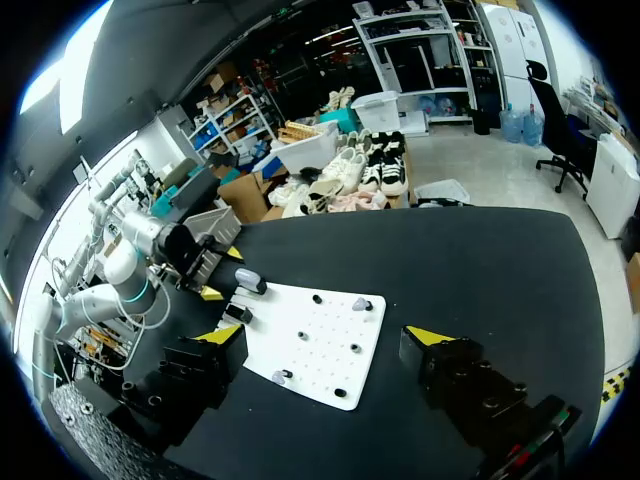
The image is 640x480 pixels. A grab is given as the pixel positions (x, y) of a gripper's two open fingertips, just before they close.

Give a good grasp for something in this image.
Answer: [[271, 394], [297, 362]]

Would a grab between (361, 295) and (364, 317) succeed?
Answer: Yes

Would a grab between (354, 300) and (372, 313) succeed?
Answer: No

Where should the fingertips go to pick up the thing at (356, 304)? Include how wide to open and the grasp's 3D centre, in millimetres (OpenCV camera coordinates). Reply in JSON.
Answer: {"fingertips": [[363, 317], [364, 294]], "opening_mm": 36, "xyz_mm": [54, 75, 277]}

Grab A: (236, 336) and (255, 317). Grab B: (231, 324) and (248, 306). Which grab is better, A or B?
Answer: B

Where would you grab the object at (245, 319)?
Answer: [[230, 324], [253, 308]]

